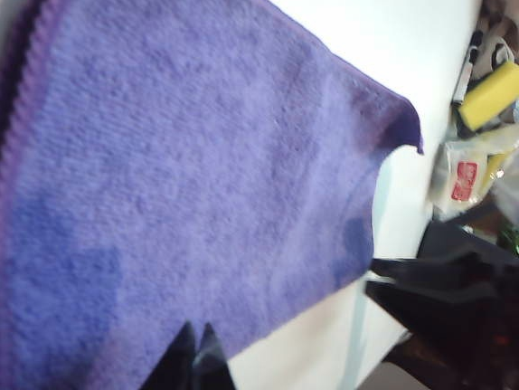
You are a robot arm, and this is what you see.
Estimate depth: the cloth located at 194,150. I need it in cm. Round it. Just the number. 14
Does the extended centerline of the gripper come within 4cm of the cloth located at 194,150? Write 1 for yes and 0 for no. 1
